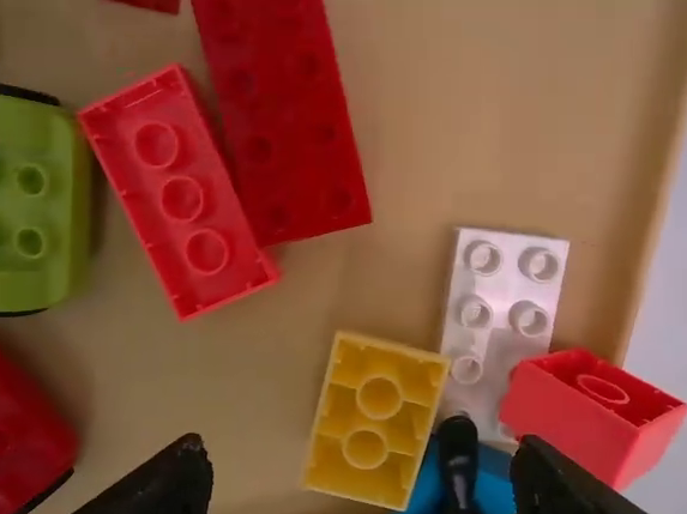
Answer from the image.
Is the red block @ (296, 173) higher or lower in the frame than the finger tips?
higher
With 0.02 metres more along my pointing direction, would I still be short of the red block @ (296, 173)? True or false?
true
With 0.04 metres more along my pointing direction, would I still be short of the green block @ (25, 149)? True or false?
true
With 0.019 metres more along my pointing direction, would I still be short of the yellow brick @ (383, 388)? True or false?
true
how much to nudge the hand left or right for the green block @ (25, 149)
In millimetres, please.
left: 88 millimetres
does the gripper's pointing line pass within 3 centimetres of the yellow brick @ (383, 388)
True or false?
true
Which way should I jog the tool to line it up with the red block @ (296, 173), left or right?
left
